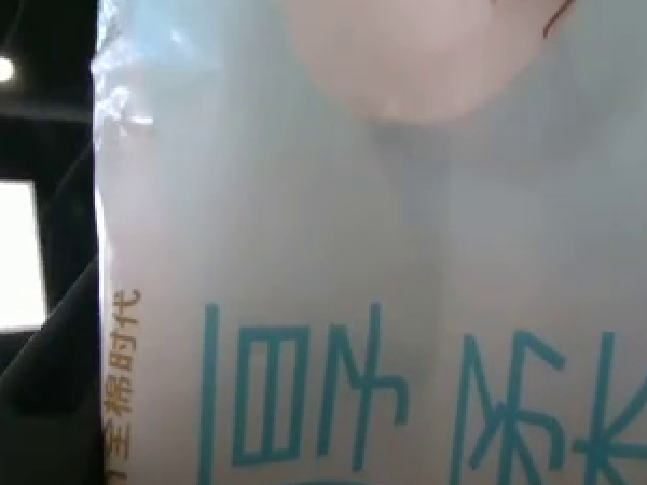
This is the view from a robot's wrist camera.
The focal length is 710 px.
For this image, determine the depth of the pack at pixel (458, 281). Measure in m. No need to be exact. 0.08
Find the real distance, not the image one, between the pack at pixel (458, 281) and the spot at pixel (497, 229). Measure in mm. 7
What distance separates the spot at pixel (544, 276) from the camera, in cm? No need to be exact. 8
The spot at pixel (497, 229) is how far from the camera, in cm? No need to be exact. 8
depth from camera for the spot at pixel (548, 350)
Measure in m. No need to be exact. 0.08
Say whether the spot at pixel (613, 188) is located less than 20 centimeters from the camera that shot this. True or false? true
